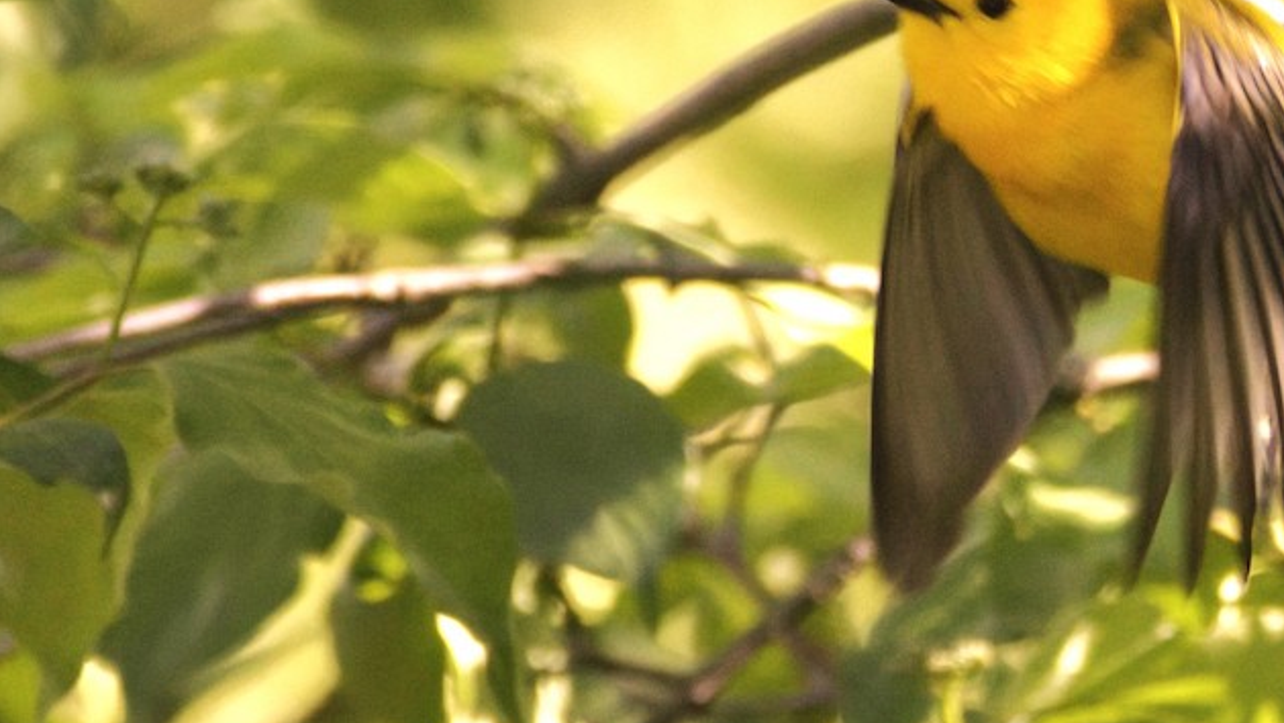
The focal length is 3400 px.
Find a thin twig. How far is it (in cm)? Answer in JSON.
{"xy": [415, 293], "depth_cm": 56.7}
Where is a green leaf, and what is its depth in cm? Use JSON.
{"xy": [364, 480], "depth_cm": 46.9}
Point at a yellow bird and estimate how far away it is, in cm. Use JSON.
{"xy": [1113, 193], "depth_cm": 59.3}
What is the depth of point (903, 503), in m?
0.568
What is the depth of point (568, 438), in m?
0.542
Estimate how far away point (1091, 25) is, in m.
0.612
